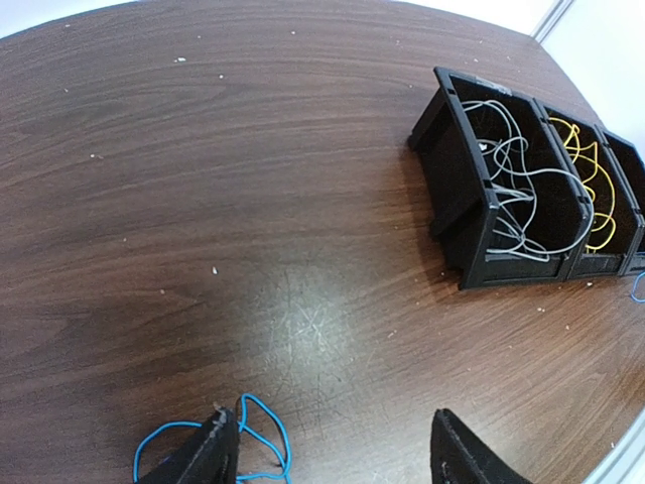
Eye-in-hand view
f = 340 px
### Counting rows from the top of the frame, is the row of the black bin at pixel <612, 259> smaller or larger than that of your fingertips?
The row number is smaller for the black bin at pixel <612, 259>.

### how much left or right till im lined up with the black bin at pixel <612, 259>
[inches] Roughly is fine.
About 11 inches to the right, I think.

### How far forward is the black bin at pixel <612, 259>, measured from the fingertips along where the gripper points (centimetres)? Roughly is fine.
I'd say 18 centimetres.

